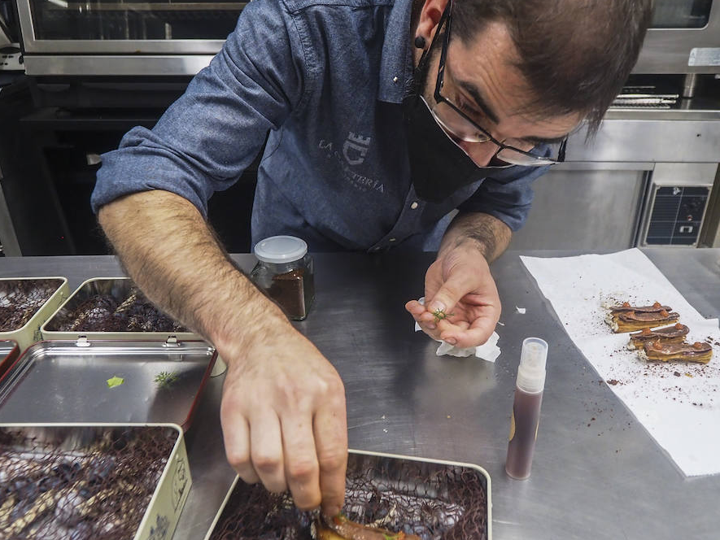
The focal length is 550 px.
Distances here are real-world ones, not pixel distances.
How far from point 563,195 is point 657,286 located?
115 cm

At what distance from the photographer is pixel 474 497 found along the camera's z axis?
2.49 feet

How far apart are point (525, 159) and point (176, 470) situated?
0.76 metres

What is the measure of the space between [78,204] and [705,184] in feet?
9.24

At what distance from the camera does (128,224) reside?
95cm

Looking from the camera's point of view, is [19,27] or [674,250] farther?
[19,27]

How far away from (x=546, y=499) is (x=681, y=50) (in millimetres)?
2119

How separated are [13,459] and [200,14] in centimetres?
191

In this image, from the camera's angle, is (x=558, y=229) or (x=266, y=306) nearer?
(x=266, y=306)

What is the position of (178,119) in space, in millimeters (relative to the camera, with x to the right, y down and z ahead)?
(-332, -279, 1028)

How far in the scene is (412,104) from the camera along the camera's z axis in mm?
1025

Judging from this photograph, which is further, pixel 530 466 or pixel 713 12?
pixel 713 12

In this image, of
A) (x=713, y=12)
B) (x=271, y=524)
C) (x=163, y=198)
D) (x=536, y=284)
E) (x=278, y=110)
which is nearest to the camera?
(x=271, y=524)

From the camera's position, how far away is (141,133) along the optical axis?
1029mm

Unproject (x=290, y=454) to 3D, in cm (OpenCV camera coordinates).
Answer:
(-8, 22, 68)

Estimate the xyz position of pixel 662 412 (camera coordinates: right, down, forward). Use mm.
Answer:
(533, 250, 960)

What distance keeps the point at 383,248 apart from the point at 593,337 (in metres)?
0.60

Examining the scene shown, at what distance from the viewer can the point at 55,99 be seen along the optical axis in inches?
94.4

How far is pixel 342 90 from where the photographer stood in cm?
119

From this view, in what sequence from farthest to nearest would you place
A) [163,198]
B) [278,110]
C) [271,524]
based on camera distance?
1. [278,110]
2. [163,198]
3. [271,524]

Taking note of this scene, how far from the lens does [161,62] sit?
226cm

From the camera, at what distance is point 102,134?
2.44m

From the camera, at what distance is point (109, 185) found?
976mm
